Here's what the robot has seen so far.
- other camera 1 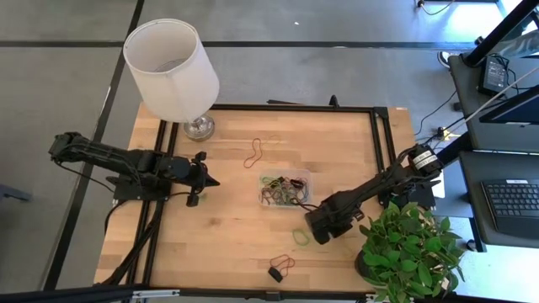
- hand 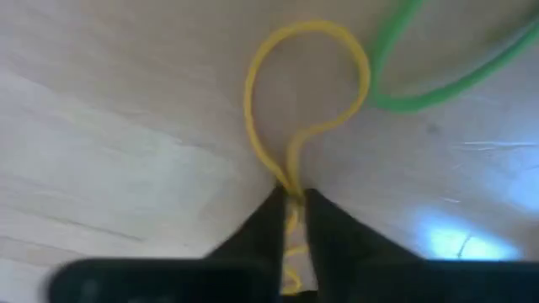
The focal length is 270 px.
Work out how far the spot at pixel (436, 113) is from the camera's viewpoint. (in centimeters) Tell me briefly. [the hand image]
Its depth is about 7.7 cm.
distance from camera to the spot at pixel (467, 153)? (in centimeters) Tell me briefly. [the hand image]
About 8.8 cm.
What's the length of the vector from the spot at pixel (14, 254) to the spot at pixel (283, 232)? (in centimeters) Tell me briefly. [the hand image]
Straight line: 14.1 cm.
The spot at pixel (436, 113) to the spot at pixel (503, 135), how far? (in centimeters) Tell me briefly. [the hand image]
They're about 2.6 cm apart.
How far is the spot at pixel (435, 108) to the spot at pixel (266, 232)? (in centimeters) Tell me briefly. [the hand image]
5.8 cm
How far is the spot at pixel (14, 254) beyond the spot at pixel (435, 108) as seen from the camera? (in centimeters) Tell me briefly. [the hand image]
It's 5.1 cm deeper.
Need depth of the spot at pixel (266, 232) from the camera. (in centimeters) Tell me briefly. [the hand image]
Approximately 6.5 cm.
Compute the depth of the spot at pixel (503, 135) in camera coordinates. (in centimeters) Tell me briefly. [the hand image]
The spot at pixel (503, 135) sits about 8.3 cm away.
